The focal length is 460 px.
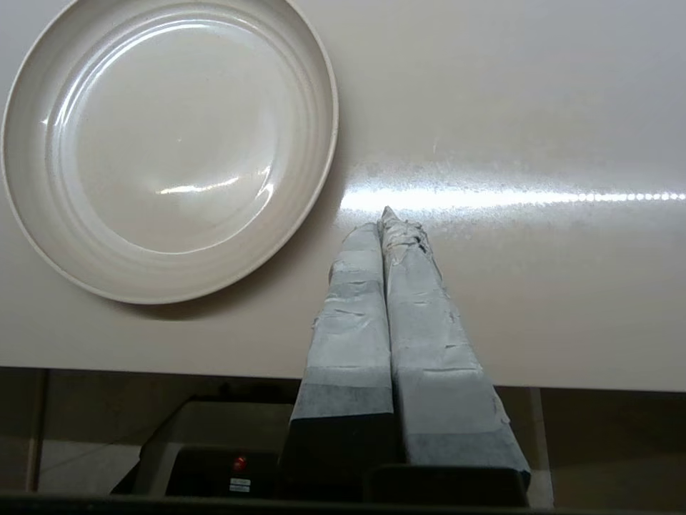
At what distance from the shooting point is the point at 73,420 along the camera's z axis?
3.459ft

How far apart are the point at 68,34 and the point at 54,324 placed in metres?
0.171

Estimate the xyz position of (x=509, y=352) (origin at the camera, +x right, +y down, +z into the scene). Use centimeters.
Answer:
(8.9, 5.0, 24.1)

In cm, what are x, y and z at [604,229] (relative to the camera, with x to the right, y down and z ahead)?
(14.0, -1.5, 24.2)

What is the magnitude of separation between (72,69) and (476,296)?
27.2 centimetres

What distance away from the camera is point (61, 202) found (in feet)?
0.886

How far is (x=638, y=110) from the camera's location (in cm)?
24.7

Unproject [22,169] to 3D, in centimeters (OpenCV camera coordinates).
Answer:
(-18.6, -5.1, 26.2)

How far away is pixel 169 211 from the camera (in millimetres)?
267

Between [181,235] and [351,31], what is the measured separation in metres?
0.158

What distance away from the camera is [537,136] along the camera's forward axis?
25.2 cm

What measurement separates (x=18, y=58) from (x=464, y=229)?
0.963 ft

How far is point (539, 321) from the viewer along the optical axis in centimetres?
24.1

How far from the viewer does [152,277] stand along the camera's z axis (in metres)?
0.256

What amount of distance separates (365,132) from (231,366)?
0.154m

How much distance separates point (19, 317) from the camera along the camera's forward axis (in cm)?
27.0

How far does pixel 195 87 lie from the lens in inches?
10.66

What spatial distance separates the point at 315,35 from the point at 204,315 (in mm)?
167
